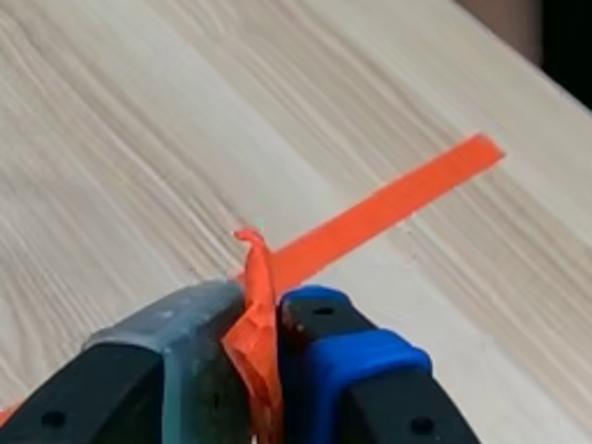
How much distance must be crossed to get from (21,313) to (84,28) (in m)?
0.183

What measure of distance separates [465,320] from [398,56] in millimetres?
175

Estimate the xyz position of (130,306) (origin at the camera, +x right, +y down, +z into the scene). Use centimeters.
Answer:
(-7.2, 3.8, 40.1)

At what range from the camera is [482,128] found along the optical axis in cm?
48.4

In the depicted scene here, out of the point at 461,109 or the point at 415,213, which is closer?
the point at 415,213

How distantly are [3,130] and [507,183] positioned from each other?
0.831ft

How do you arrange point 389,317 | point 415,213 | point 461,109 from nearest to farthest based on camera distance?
point 389,317, point 415,213, point 461,109

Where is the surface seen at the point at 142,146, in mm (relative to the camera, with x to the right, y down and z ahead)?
(-76, -37, 460)

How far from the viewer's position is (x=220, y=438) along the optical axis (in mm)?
117

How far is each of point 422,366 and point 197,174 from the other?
14.08 inches

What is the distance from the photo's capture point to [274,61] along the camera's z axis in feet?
1.656

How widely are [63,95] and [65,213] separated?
0.253 feet

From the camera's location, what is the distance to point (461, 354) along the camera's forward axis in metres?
0.396

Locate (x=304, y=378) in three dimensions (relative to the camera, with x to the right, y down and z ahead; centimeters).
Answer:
(0.1, 1.9, 10.9)

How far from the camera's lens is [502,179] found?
0.464 m

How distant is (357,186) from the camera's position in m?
0.453

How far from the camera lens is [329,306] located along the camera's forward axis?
0.119 m

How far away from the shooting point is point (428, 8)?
543 millimetres

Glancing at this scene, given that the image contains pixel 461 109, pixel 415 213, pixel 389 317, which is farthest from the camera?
pixel 461 109

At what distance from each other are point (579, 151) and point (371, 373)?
410 millimetres

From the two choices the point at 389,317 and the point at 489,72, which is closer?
the point at 389,317

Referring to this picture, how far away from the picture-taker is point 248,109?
48.1 cm
